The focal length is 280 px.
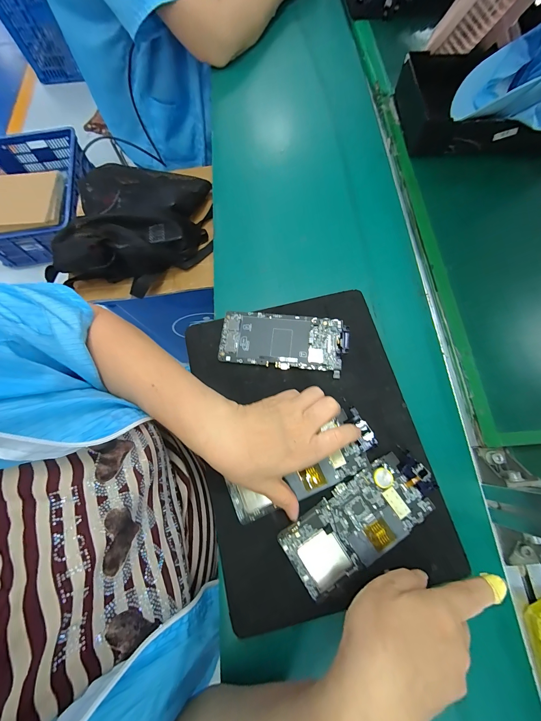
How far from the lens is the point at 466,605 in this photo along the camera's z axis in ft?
0.73

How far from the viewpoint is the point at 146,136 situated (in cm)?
80.2

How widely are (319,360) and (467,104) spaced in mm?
482

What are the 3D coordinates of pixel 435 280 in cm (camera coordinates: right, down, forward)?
(22.7, -11.0, 39.0)

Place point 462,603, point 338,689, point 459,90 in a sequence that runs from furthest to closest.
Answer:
point 459,90
point 462,603
point 338,689

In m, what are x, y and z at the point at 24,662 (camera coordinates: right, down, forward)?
(-0.126, 0.155, 0.145)

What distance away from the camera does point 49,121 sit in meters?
1.82

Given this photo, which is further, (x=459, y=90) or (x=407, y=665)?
(x=459, y=90)

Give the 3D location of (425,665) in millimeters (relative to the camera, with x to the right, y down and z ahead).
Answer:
(107, 211, 196)

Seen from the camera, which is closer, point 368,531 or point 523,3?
point 368,531

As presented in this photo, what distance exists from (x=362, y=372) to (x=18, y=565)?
1.115ft

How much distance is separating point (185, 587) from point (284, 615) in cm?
11.6

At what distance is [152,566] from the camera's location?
8.93 inches

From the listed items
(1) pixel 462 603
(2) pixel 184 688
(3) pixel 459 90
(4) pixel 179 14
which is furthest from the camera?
(4) pixel 179 14

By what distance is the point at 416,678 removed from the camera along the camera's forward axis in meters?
0.19

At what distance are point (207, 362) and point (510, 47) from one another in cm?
64.3

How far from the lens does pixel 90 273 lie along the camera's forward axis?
0.55m

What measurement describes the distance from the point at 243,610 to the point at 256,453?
17.0cm

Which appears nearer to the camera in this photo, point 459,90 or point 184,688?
point 184,688

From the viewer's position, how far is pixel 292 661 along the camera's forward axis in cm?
28.1

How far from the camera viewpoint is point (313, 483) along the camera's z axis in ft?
1.02

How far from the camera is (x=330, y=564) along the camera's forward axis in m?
0.33

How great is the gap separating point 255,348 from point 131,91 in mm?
792
